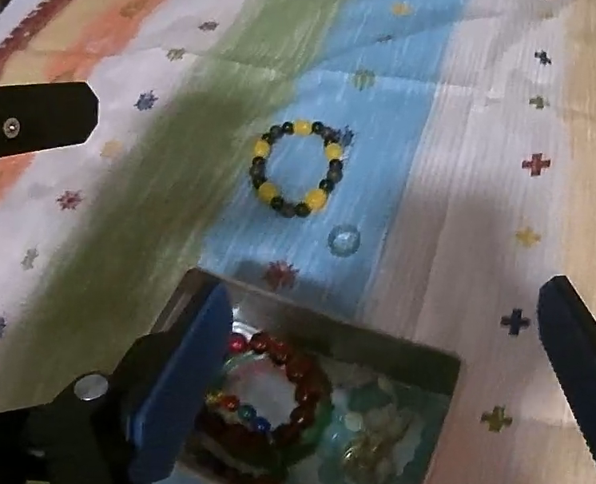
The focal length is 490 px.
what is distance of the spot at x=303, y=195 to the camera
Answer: approximately 33.3 centimeters
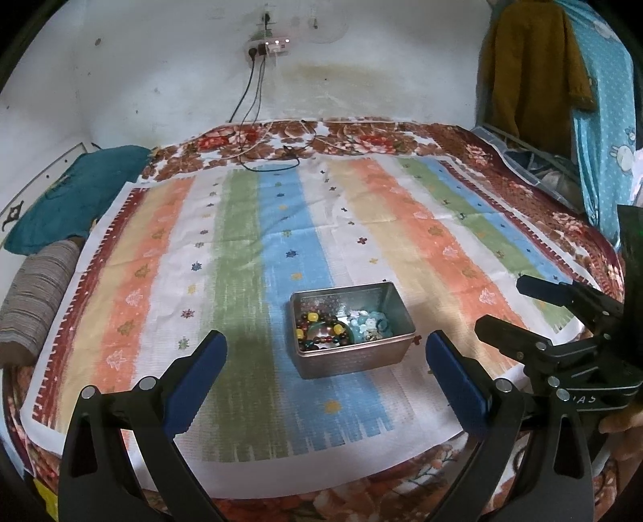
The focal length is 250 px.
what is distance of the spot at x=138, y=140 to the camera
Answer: approximately 79.4 centimeters
